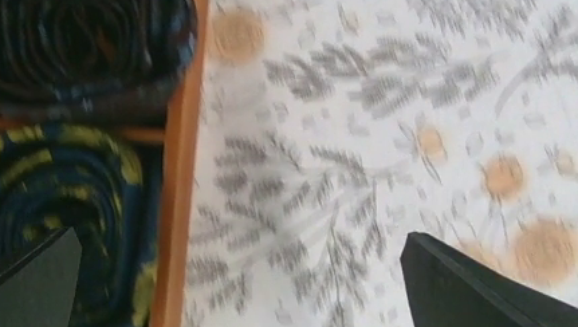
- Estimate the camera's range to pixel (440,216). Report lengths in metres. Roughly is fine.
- Approx. 0.27 metres
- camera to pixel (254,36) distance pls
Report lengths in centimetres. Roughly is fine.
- Approx. 28 centimetres
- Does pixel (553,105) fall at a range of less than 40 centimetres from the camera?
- Yes
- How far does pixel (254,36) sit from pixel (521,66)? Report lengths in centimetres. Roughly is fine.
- Approx. 13 centimetres
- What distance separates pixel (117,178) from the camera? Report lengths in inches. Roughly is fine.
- Approx. 8 inches
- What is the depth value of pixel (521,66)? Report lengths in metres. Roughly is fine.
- Approx. 0.28 metres
